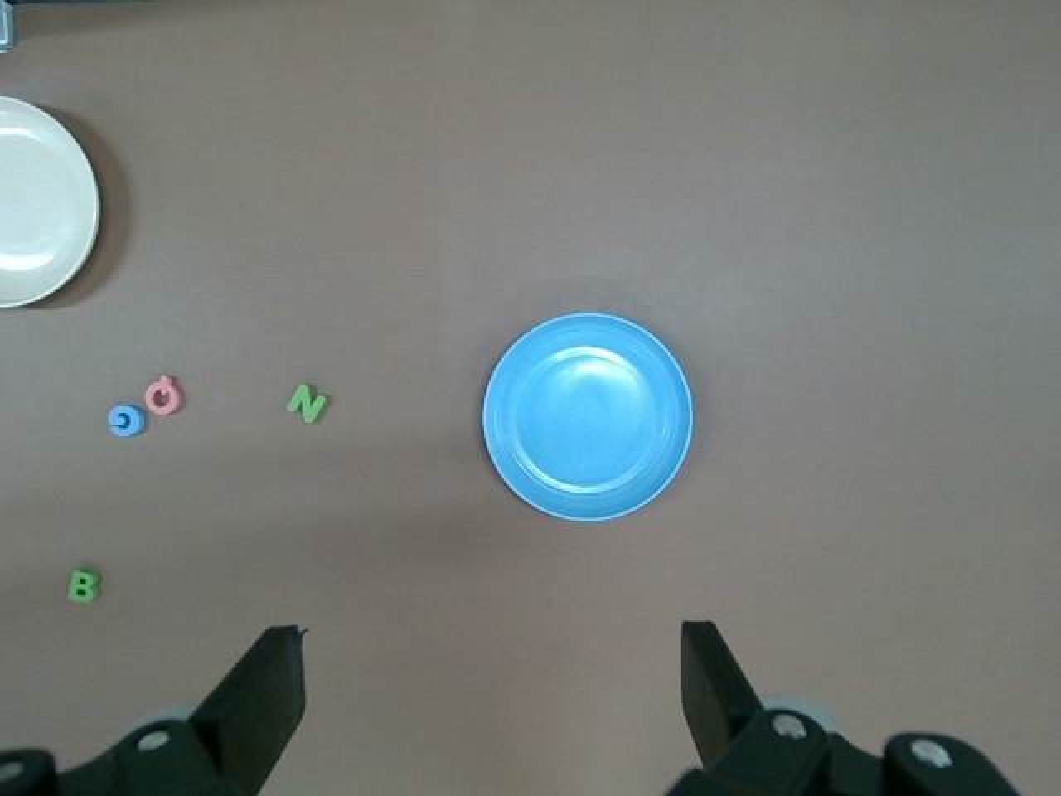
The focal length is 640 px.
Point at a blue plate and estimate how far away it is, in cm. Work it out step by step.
Pixel: (586, 417)
Edge pixels: (483, 417), (693, 417)
Apparent size = 693 - 483 = 210 px
Physical size ~ 19.9 cm
Depth = focal length * physical size / apparent size = 640 * 19.9 / 210 = 60.6 cm
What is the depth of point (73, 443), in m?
0.649
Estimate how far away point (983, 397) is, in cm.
61.6
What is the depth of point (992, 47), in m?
0.589
